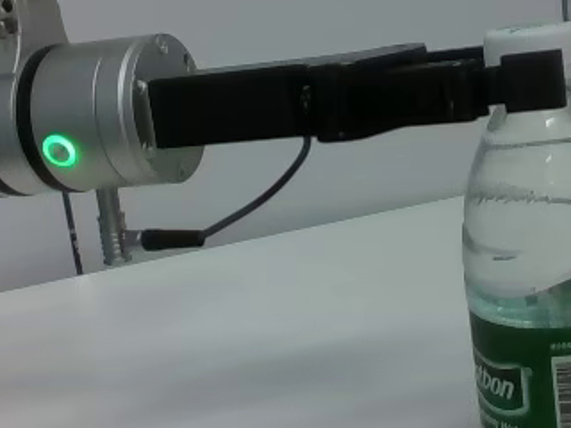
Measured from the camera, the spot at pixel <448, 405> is 20 in away.
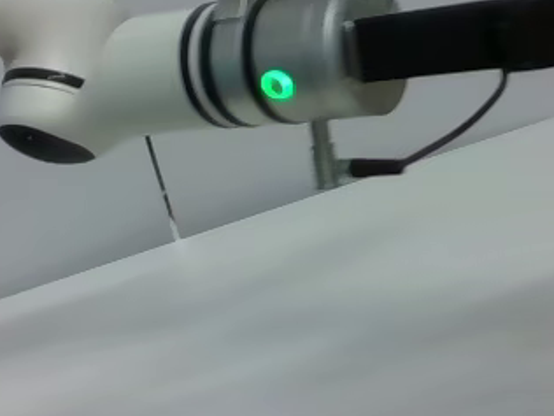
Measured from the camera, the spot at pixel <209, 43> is 19 in away.
